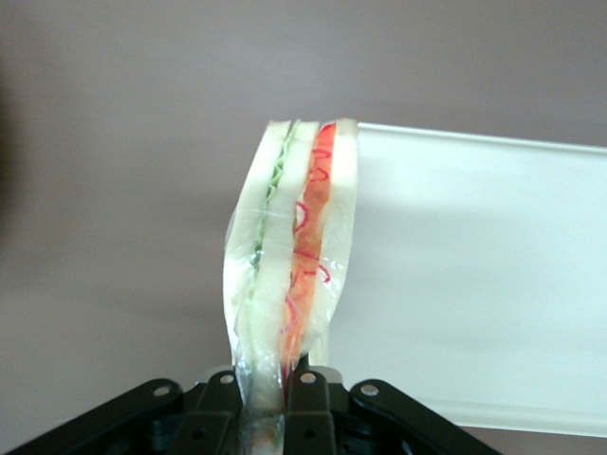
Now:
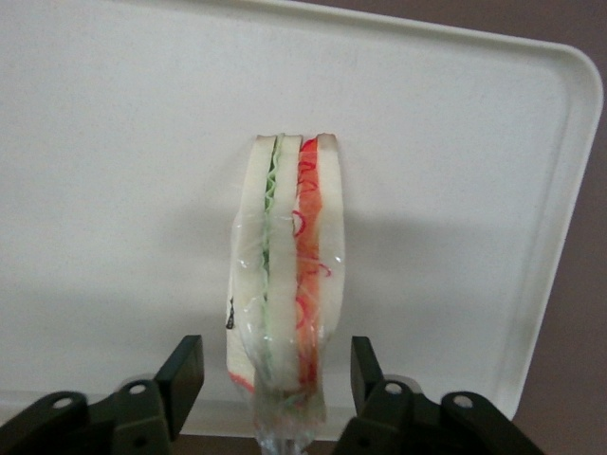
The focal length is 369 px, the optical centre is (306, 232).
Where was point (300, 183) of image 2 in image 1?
moved
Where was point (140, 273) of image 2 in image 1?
[417, 312]
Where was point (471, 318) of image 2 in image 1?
out of view
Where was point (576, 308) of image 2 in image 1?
out of view
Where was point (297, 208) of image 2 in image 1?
moved
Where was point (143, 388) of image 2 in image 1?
on the gripper
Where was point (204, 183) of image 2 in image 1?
[470, 253]
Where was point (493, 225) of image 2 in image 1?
out of view
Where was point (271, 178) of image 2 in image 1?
moved
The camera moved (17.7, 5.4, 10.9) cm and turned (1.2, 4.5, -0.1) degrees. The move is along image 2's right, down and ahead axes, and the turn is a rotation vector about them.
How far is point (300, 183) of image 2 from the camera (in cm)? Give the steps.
Same point in image 1: it moved, so can't triangulate
Depth by eye ≈ 17.7 cm
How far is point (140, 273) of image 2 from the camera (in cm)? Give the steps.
Same point in image 1: (417, 312)
Lens distortion: small
Without the rotation = (417, 312) rotated by (-1.2, -4.5, 0.1) degrees = (386, 319)
Disparity in x = 386 - 140 = 246 px
Pixels from centre = 386 - 306 = 80 px
Depth = (focal length * move right - pixels from centre * move ahead) / disparity = (369 * 17.7 - 80 * 10.9) / 246 = (6531.3 - 872) / 246 = 5659.3 / 246 = 23.0 cm
